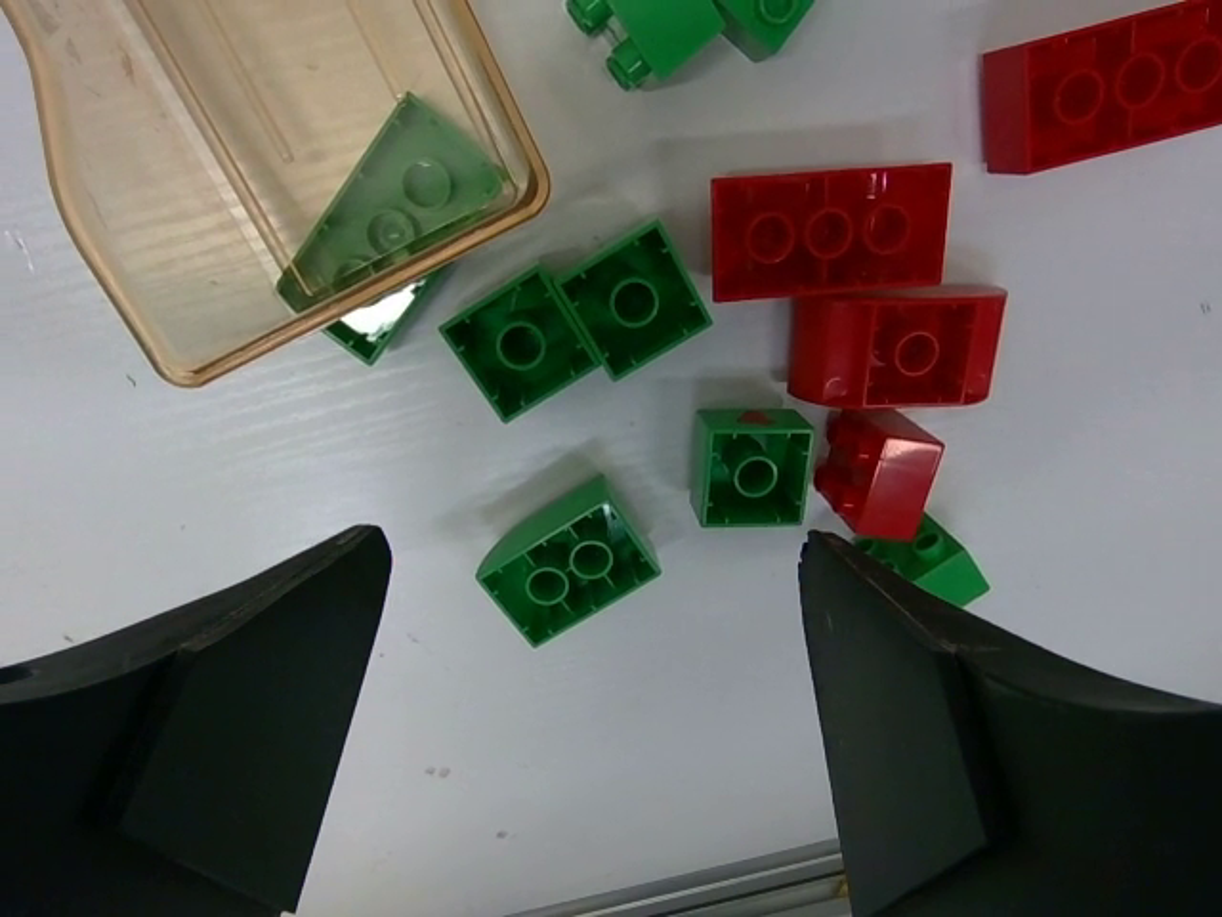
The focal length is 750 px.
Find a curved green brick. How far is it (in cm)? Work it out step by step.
Position in the image: (634, 300)
Edges: (605, 248), (665, 352)
Size in pixels = √((665 − 605)² + (352 − 248)²) = 120 px
Actual size ≈ 3.2 cm
Distance from the camera = focal length × actual size ÷ size in pixels = 750 × 3.2 ÷ 120 = 20.0 cm
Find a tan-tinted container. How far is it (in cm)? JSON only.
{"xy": [210, 125], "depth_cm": 19.2}
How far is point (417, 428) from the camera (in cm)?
22.8
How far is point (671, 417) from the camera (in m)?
0.23
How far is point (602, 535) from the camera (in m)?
0.23
